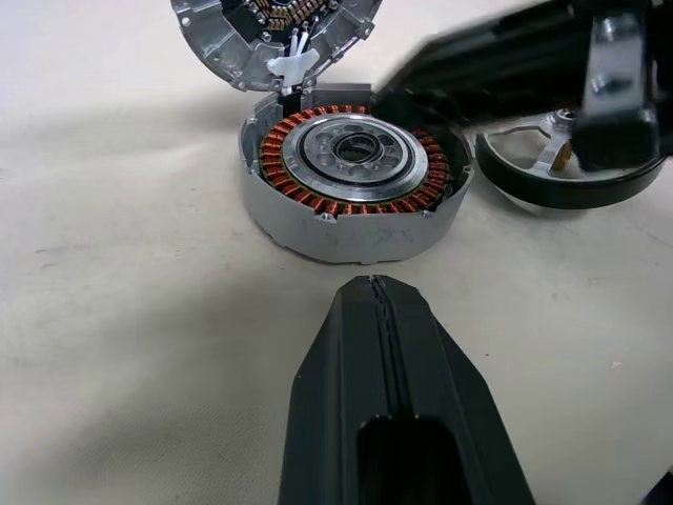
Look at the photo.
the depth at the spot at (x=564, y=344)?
Its depth is about 14.4 centimetres.

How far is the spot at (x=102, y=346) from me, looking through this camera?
About 12.8 centimetres from the camera.

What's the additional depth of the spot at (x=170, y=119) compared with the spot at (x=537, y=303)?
5.6 centimetres, approximately.

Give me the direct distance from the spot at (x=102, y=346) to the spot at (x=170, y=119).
The distance is about 12.9 centimetres.

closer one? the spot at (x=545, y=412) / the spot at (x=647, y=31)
The spot at (x=647, y=31).

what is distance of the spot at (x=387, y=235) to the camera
That's 14.7 centimetres.

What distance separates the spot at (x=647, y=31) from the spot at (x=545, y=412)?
It comes to 10.5 centimetres.

